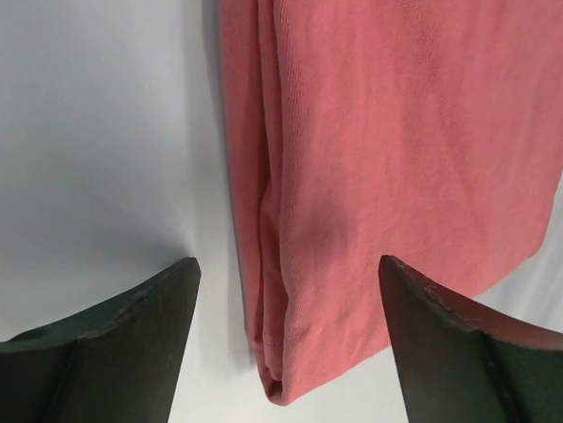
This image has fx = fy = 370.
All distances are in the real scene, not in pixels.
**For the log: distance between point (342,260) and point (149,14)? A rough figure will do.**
Looks like 5 inches.

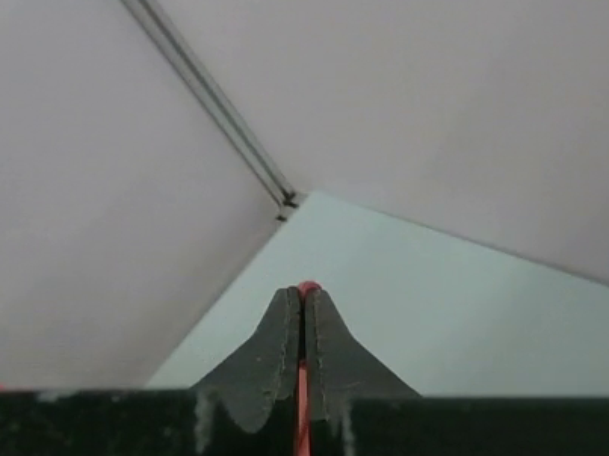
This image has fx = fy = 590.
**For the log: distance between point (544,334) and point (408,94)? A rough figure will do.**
Looks like 11 inches.

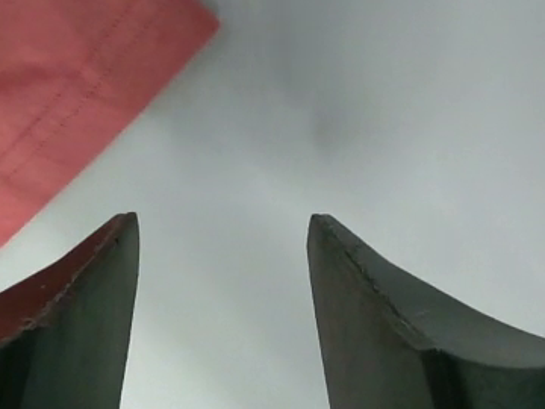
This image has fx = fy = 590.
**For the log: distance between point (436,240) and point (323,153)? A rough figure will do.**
Looks like 2 inches.

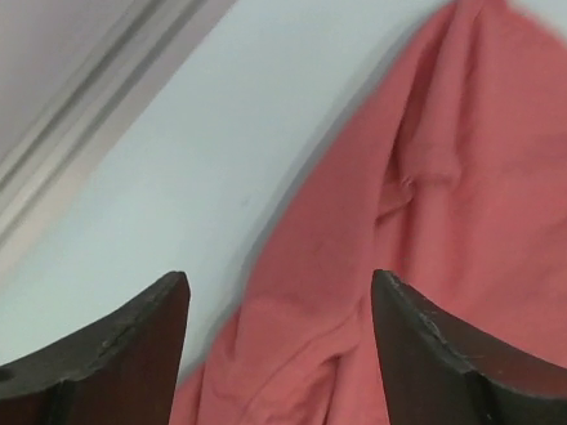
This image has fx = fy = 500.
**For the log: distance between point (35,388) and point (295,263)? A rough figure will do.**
Looks like 12 inches.

